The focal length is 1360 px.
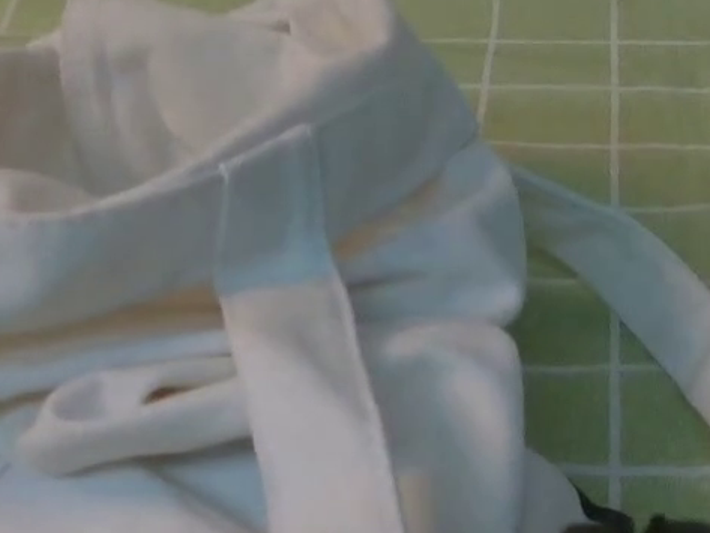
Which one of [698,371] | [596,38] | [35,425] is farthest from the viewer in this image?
[596,38]

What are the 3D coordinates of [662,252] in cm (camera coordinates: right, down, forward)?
(8.8, -0.4, 38.2)

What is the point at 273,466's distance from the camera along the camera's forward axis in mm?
253

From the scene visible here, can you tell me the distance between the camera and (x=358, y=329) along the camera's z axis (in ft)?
0.948

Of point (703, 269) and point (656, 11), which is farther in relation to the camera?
point (656, 11)

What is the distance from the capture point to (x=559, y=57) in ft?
1.703

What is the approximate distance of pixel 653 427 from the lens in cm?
35.1

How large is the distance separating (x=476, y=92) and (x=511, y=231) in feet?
0.639

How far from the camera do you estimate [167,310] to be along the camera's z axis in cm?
28.3

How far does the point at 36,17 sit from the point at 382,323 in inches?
12.63

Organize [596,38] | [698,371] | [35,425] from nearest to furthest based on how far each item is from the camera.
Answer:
1. [35,425]
2. [698,371]
3. [596,38]

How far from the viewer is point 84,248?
26.4 cm

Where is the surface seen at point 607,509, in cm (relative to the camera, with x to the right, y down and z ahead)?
(6.1, 5.9, 32.5)

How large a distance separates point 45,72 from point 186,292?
0.389 feet

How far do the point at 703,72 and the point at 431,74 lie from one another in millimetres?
211

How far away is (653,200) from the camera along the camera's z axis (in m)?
0.443

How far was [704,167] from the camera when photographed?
0.455 m

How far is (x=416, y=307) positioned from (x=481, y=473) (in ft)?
0.149

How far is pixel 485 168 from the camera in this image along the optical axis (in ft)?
1.053

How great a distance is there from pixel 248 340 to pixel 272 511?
0.040 metres

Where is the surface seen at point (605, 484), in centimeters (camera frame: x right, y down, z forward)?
(6.2, 5.5, 33.7)

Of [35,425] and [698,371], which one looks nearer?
[35,425]
